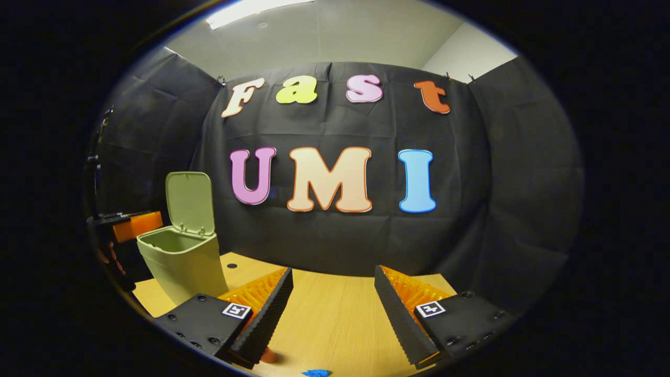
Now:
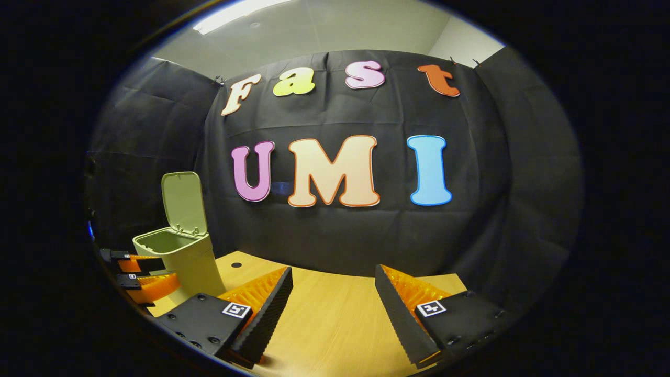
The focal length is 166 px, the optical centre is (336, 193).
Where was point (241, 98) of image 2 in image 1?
[242, 101]
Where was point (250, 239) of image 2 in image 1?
[245, 240]
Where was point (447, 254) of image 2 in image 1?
[432, 257]
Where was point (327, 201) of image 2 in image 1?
[324, 206]
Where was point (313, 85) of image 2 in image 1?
[315, 95]
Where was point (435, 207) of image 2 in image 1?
[421, 214]
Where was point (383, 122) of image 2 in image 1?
[378, 136]
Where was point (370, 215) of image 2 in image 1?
[363, 220]
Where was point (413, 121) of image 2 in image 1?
[405, 136]
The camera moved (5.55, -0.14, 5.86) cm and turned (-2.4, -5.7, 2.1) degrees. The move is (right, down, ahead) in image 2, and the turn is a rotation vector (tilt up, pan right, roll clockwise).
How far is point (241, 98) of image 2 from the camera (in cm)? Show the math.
Same point in image 1: (242, 101)
Lens distortion: too large to triangulate
Depth by eye ~ 75.2 cm
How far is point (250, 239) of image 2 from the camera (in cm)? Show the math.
Same point in image 1: (245, 240)
Lens distortion: too large to triangulate
Depth by eye ~ 77.8 cm
